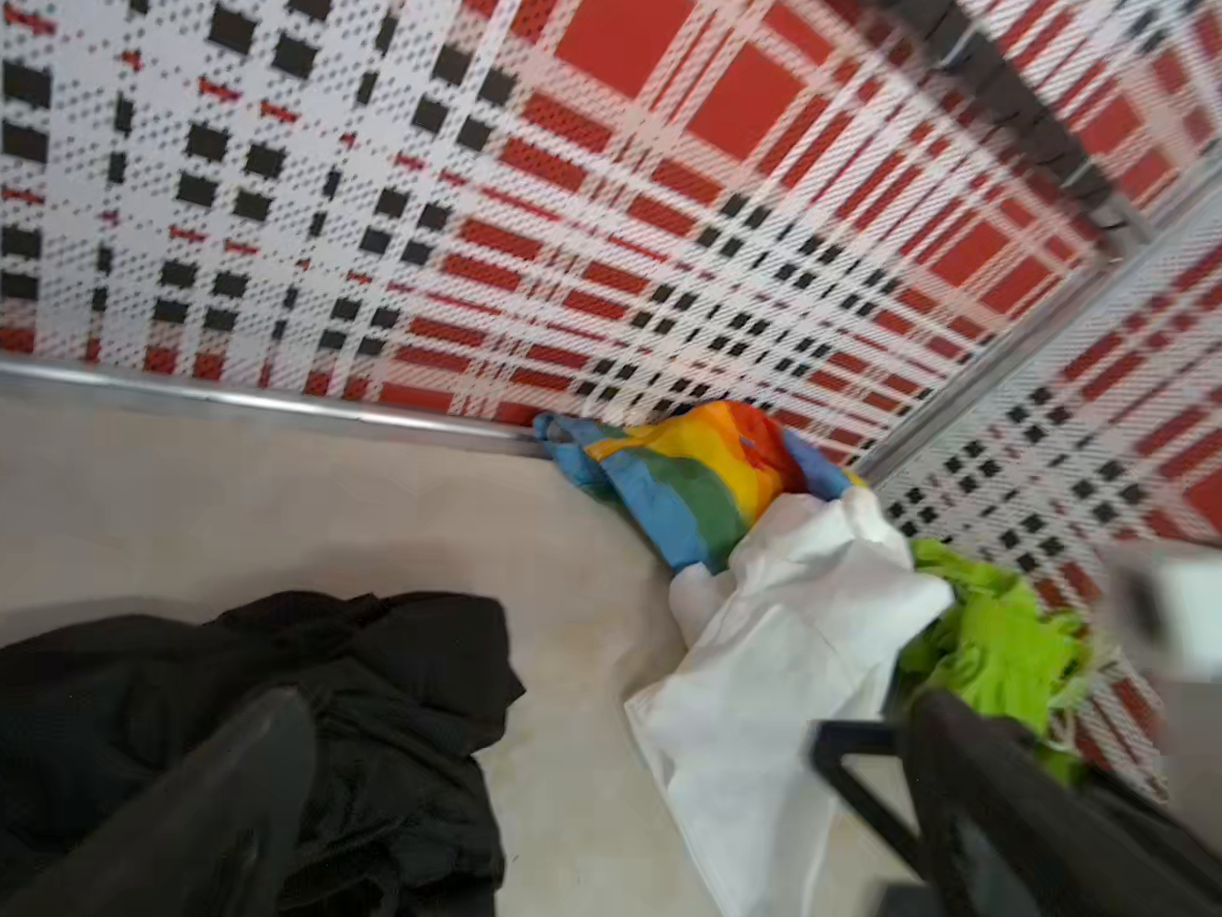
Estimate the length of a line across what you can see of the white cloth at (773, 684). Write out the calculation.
Real size ≈ 33.9 cm
Edges: (694, 861), (862, 489)
Size in pixels = √((862 − 694)² + (861 − 489)²) = 408 px
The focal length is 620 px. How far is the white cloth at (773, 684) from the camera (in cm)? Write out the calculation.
Depth = focal length × real size ÷ size in pixels = 620 × 33.9 ÷ 408 = 51.5 cm
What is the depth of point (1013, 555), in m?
0.777
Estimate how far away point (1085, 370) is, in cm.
74.9
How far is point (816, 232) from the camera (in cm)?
58.3
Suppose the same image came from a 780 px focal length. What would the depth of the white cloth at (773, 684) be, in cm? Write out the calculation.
Depth = focal length × real size ÷ size in pixels = 780 × 33.9 ÷ 408 = 64.8 cm
